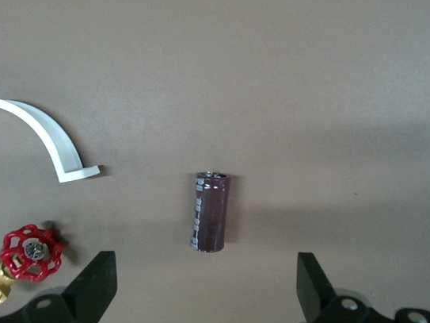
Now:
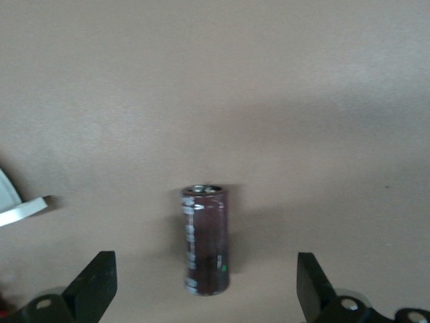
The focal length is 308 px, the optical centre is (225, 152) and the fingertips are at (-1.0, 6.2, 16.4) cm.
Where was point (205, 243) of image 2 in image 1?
[208, 213]
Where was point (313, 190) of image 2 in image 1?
[298, 189]
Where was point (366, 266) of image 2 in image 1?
[332, 254]
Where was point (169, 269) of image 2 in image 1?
[180, 229]
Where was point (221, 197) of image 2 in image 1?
[224, 181]
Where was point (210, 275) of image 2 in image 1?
[209, 238]
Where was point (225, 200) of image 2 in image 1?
[227, 184]
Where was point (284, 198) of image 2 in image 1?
[274, 191]
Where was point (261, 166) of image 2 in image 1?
[259, 164]
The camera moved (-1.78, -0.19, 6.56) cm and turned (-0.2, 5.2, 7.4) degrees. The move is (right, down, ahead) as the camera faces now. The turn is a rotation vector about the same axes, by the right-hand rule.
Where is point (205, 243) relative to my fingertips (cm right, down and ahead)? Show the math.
In image 1: (208, 213)
Lens distortion: small
With the camera's turn undone = (208, 213) rotated by (0.2, -5.2, -7.4) degrees = (188, 216)
Parallax in y = 216 − 243 = -27 px
Pixels from centre = 216 − 152 = 64 px
Depth = (focal length × move down − pixels from centre × move ahead) ÷ parallax = (308 × (-0.19) − 64 × 6.56) ÷ (-27) = (-58.52 − 419.84) ÷ (-27) = -478.36 ÷ (-27) = 17.7 cm
Right of the camera = (x − centre x) × depth ÷ focal length = (205 − 225) × 17.7 ÷ 308 = -1.1 cm
Down from the camera = (y − centre y) × depth ÷ focal length = (243 − 152) × 17.7 ÷ 308 = 5.2 cm
From the fingertips = (right, down, depth) − fingertips = (-1.1, 5.2, 17.7) − (-1.0, 6.2, 16.4) = (-0.1, -1.0, 1.3) cm
Is that point where the fingertips would close? maybe
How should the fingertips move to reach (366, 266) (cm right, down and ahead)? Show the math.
In image 1: (332, 254)
Lens distortion: small
With the camera's turn undone = (332, 254) rotated by (0.2, -5.2, -7.4) degrees = (313, 238)
Parallax in x = 313 − 366 = -53 px
Pixels from centre = 313 − 225 = 88 px
Depth = (focal length × move right − pixels from centre × move ahead) ÷ parallax = (308 × (-1.78) − 88 × 6.56) ÷ (-53) = (-548.24 − 577.28) ÷ (-53) = -1125.52 ÷ (-53) = 21.2 cm
Right of the camera = (x − centre x) × depth ÷ focal length = (366 − 225) × 21.2 ÷ 308 = 9.7 cm
Down from the camera = (y − centre y) × depth ÷ focal length = (266 − 152) × 21.2 ÷ 308 = 7.8 cm
From the fingertips = (right, down, depth) − fingertips = (9.7, 7.8, 21.2) − (-1.0, 6.2, 16.4) = (10.7, 1.6, 4.8) cm
Is that point where the fingertips would close? no
